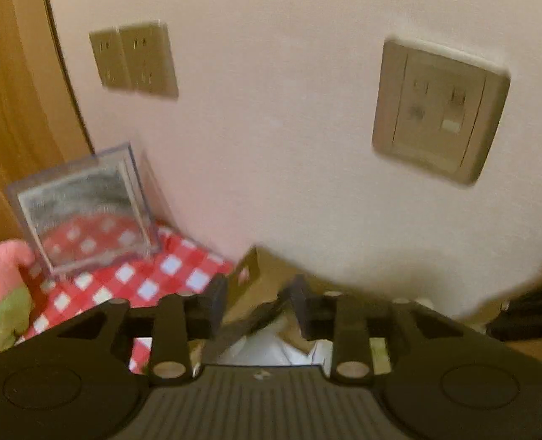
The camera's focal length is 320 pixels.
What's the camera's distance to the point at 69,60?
It's about 39.9 cm away.
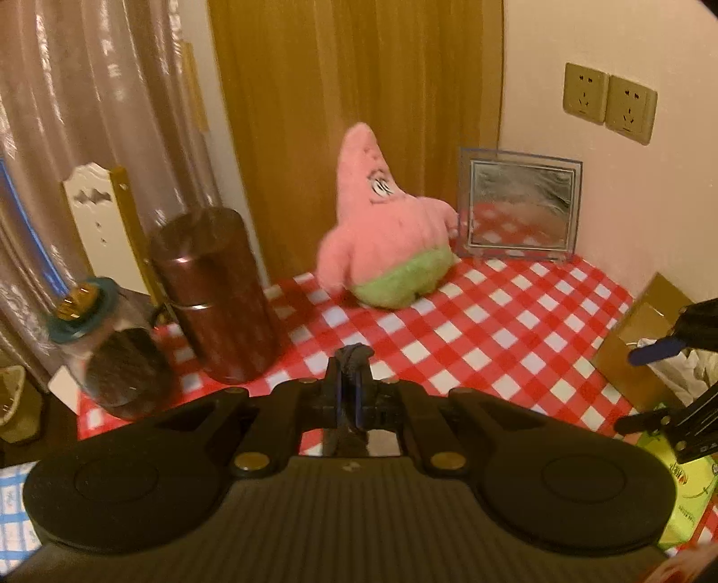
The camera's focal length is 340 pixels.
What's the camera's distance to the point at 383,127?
It's about 46.4 cm away.
